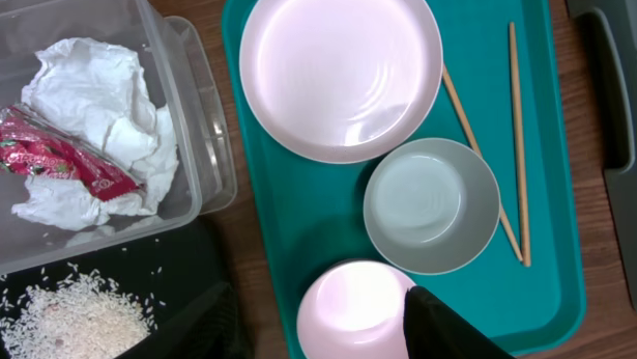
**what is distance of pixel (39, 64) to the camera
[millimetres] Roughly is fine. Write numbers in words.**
Three hundred twenty-two millimetres.

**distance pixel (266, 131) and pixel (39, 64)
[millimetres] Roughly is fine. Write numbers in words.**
Two hundred twenty-four millimetres.

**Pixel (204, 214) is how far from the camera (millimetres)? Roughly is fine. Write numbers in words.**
Three hundred forty-four millimetres.

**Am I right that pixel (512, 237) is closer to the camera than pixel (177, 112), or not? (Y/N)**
N.

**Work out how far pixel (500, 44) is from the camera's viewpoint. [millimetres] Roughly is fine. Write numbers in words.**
Three hundred twenty-six millimetres.

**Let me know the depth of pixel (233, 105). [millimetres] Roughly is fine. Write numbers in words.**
Three hundred thirty-three millimetres.

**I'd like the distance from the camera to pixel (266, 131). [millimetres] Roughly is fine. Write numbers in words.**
Three hundred thirty-six millimetres.

